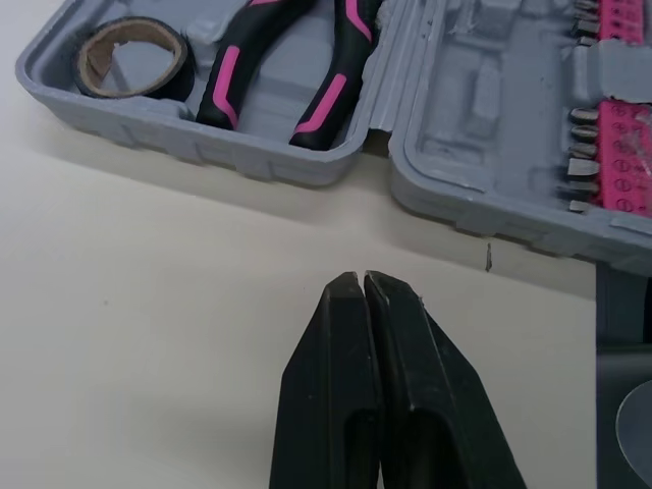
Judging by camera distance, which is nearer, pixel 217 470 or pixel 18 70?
pixel 217 470

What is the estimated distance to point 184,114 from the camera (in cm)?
13.8

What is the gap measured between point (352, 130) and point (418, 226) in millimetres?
39

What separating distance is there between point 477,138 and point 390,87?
3.6 cm

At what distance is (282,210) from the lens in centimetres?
14.1

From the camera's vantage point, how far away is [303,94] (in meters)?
0.155

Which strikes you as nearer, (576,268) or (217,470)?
(217,470)

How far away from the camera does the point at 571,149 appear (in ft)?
0.449

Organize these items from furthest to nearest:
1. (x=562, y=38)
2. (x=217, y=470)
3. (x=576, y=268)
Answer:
1. (x=562, y=38)
2. (x=576, y=268)
3. (x=217, y=470)

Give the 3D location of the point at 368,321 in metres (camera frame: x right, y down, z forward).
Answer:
(0.007, 0.013, 0.073)

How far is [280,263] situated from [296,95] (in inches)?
2.66

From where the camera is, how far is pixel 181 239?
13.6 centimetres

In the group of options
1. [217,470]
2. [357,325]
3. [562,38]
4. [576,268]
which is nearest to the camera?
[357,325]

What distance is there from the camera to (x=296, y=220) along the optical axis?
139 mm

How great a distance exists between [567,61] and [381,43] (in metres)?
0.073

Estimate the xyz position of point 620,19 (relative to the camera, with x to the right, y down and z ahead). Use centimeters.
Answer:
(11.4, -8.7, 15.5)

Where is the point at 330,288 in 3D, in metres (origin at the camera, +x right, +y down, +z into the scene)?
(0.001, 0.009, 0.084)

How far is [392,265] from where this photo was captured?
0.132m

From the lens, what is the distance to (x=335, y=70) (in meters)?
0.142

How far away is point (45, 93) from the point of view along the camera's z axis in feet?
0.426

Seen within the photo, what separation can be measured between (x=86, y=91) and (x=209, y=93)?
0.045 metres

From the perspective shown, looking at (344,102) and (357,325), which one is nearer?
(357,325)

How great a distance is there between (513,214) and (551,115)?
0.195 ft
